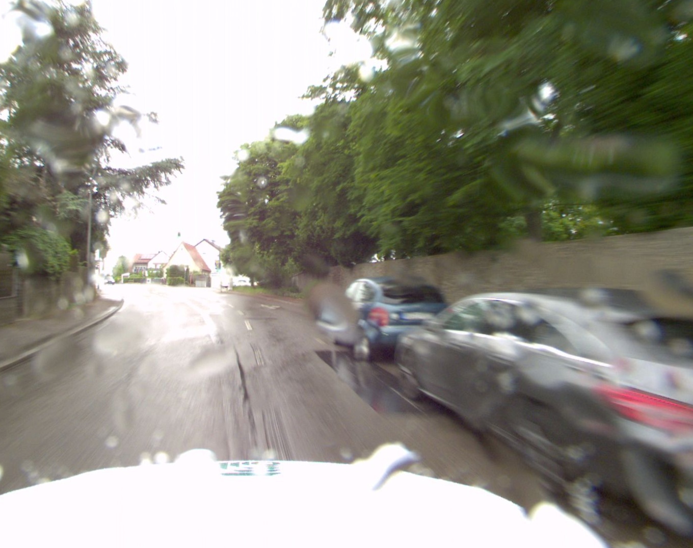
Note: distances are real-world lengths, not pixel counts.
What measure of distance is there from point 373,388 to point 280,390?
271 centimetres

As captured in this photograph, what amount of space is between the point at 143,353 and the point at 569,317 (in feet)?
25.7

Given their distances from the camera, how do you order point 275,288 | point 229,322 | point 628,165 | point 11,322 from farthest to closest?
point 275,288 → point 229,322 → point 11,322 → point 628,165

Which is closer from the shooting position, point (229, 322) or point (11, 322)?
point (11, 322)

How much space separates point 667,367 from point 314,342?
8716mm

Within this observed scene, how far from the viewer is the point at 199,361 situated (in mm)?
8468

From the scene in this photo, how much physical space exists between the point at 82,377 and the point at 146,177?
2166 centimetres

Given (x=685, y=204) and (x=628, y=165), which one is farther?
(x=628, y=165)

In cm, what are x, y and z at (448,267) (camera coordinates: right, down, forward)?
(278, -17, 1601)

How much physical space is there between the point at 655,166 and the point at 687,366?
577cm

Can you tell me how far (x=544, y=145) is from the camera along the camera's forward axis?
12819 mm

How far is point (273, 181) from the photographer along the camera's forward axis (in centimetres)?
3654

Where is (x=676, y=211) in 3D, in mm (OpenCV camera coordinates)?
(4554, -888, 8475)

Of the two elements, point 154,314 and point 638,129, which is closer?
point 638,129

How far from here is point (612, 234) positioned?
963cm

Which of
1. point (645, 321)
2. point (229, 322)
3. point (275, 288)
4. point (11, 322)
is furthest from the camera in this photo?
point (275, 288)

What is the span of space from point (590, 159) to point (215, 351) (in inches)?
287

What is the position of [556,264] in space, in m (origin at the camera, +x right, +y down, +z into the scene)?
(3.91, -0.18, 10.99)

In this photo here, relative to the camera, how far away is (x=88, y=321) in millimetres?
14807

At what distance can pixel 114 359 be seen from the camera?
28.4 feet

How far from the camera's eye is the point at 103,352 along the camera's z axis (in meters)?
9.55

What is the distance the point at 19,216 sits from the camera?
568 inches

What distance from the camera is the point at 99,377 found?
7038 mm
